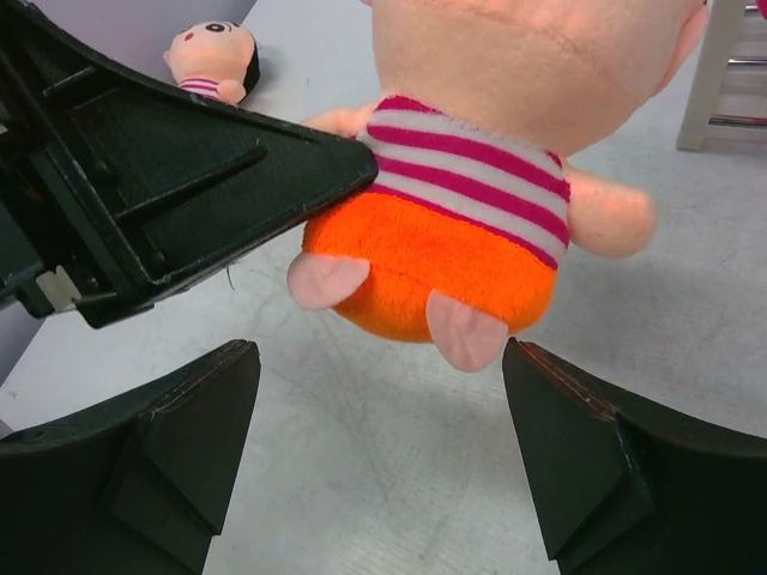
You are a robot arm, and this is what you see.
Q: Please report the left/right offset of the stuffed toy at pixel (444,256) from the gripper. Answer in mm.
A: right 22 mm
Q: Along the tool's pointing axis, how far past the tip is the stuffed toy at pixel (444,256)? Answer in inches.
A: 0.6 in
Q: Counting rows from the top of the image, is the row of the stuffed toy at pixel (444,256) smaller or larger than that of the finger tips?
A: smaller
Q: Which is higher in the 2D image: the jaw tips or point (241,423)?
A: the jaw tips
